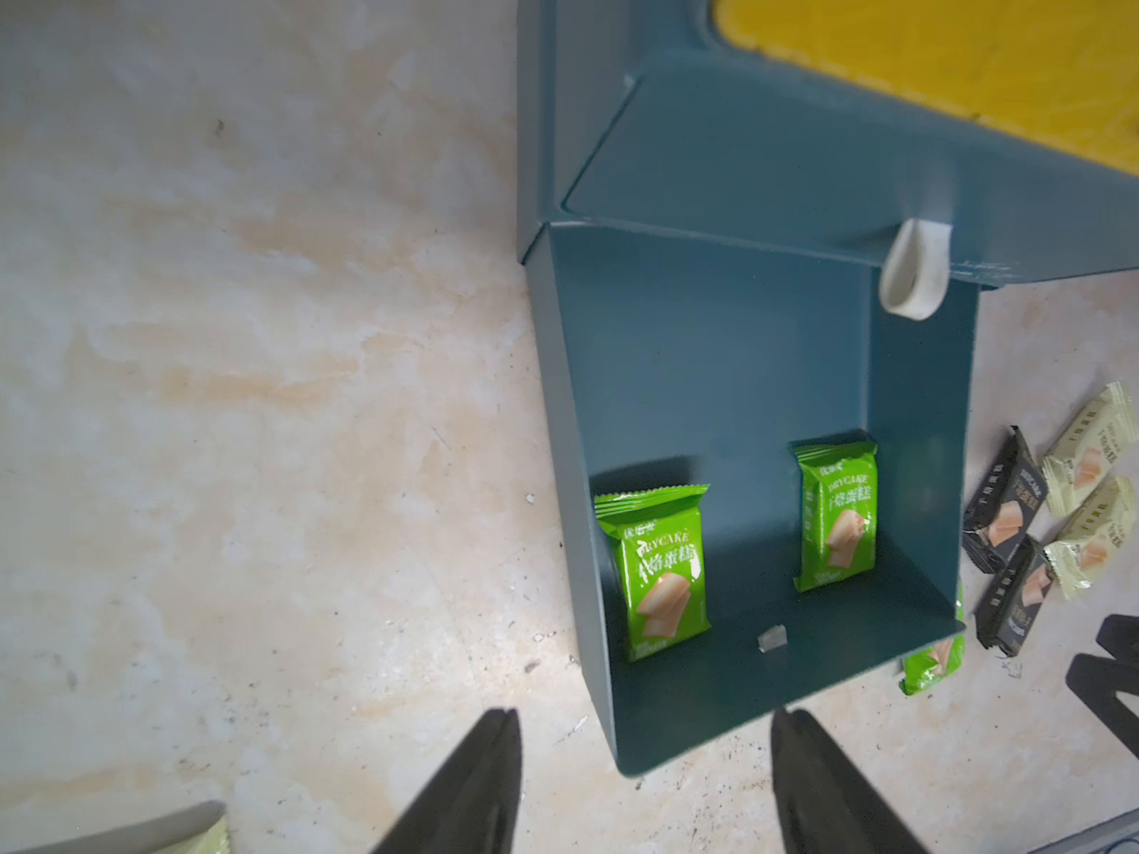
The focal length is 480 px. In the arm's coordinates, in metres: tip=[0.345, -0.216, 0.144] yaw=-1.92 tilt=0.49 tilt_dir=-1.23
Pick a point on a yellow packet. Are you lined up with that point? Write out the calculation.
Yellow packet: pixel (1103, 431)
Going straight down, the gripper lands at: (511, 511)
Offset right in the image ~ 0.425 m
Offset up in the image ~ 0.013 m
Image right, in the arm's axes = (cos(yaw), sin(yaw)) = (cos(-1.92), sin(-1.92)) = (-0.342, -0.940)
Image up, in the arm's axes = (-sin(yaw), cos(yaw)) = (0.940, -0.342)
Move = offset right * image right + offset up * image up = 0.425 * (-0.342, -0.940) + 0.013 * (0.940, -0.342) = (-0.133, -0.404) m
Target = tip + move = (0.345, -0.216) + (-0.133, -0.404) = (0.212, -0.620) m
Distance to move = sqrt((-0.133)**2 + (-0.404)**2) = 0.425 m
Lined up (within 0.02 m)? 0.425 >= 0.02, so no
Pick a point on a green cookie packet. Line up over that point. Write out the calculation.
Green cookie packet: pixel (651, 523)
Going straight down, the gripper lands at: (511, 511)
Offset right in the image ~ 0.053 m
Offset up in the image ~ -0.001 m
Image right, in the arm's axes = (cos(yaw), sin(yaw)) = (cos(-1.92), sin(-1.92)) = (-0.342, -0.940)
Image up, in the arm's axes = (-sin(yaw), cos(yaw)) = (0.940, -0.342)
Move = offset right * image right + offset up * image up = 0.053 * (-0.342, -0.940) + (-0.001) * (0.940, -0.342) = (-0.019, -0.049) m
Target = tip + move = (0.345, -0.216) + (-0.019, -0.049) = (0.326, -0.265) m
Distance to move = sqrt((-0.019)**2 + (-0.049)**2) = 0.053 m
Lined up already (within 0.02 m)? 0.053 >= 0.02, so no
